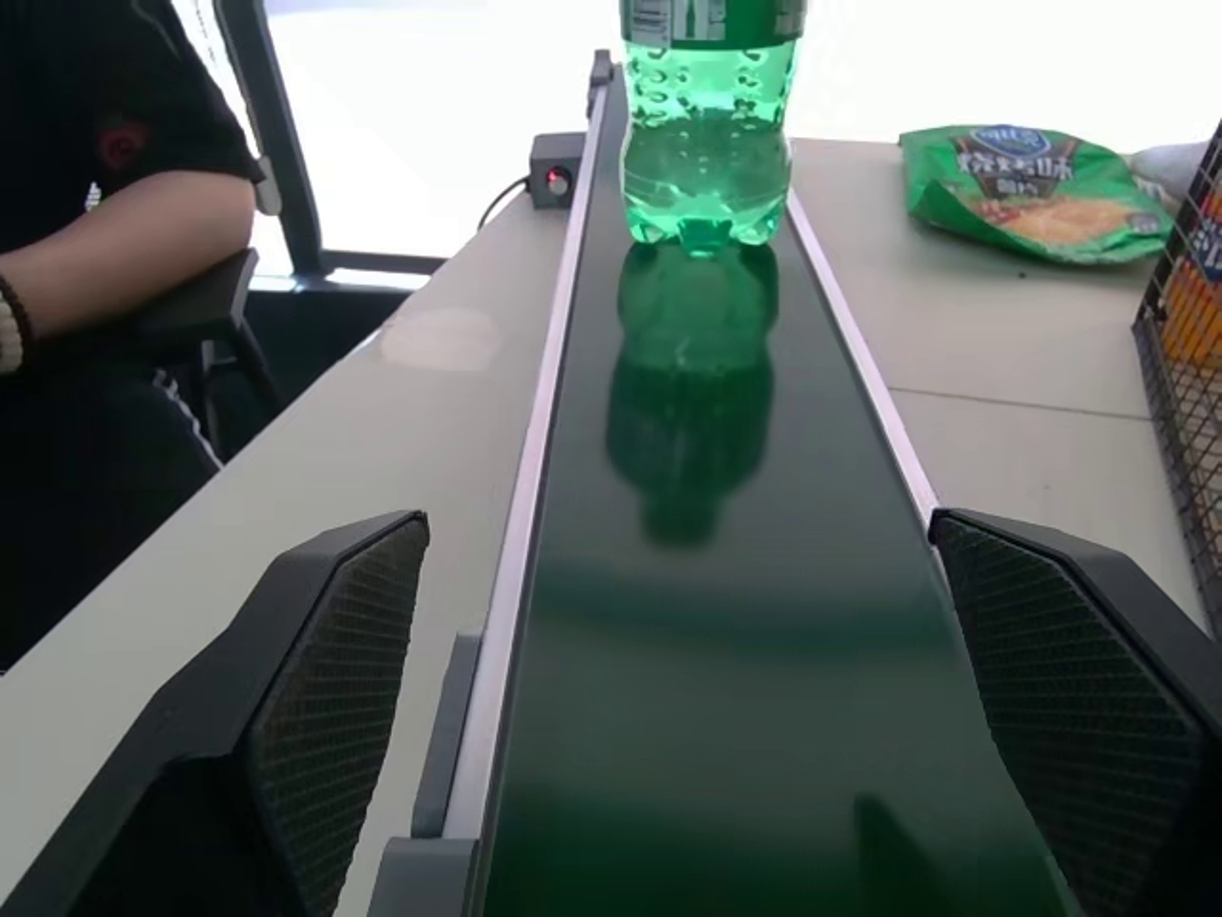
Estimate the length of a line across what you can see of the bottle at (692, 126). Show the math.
Physical size ≈ 5.2 cm
Edge pixels: (632, 126), (783, 126)
Apparent size = 783 − 632 = 151 px
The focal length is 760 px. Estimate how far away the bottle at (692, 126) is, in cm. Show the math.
Depth = focal length × physical size / apparent size = 760 × 5.2 / 151 = 26.2 cm
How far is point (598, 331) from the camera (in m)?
0.24
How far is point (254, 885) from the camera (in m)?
0.06
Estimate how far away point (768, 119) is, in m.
0.25
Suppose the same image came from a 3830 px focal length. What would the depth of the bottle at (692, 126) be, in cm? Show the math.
Depth = focal length × physical size / apparent size = 3830 × 5.2 / 151 = 131.9 cm
